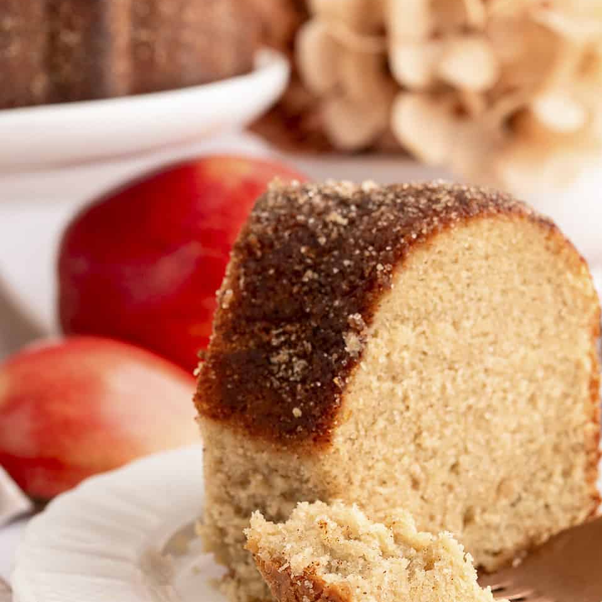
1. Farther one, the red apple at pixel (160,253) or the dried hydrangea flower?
From the camera's viewpoint, the farther of the red apple at pixel (160,253) and the dried hydrangea flower is the dried hydrangea flower.
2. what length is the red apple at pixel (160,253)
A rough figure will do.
Physically, the red apple at pixel (160,253) is about 82 millimetres in length.
